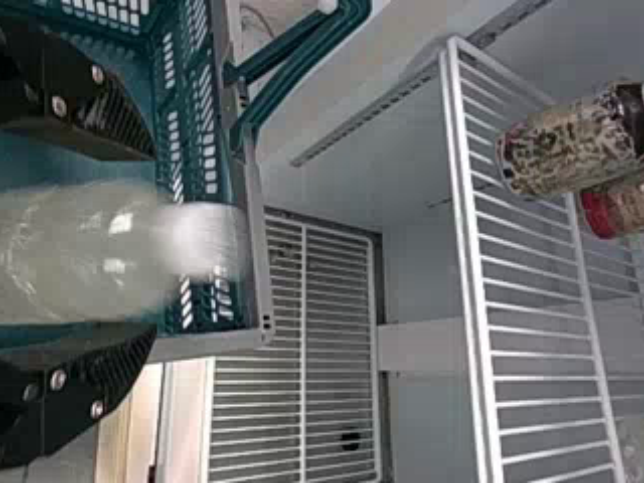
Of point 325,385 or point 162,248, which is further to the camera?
point 325,385

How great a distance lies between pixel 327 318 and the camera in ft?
2.640

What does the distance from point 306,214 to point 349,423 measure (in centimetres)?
38.3

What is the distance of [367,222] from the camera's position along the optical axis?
0.863 m

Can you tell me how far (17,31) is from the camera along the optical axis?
0.350ft

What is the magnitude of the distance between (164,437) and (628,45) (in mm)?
692

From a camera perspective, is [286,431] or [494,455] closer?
[494,455]

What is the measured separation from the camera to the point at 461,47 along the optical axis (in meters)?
0.380

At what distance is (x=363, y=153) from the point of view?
588 mm

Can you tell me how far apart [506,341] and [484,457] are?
0.376m

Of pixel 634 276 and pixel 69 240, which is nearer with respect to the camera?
pixel 69 240

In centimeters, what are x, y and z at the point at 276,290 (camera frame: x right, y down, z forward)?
(-8.0, 8.6, 76.3)

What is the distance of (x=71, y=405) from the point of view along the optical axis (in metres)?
0.122

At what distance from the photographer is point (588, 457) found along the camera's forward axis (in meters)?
0.526

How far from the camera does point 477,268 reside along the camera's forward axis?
306mm

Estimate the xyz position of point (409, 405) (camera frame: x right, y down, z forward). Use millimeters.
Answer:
(154, 292, 785)

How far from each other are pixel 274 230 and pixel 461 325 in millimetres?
353
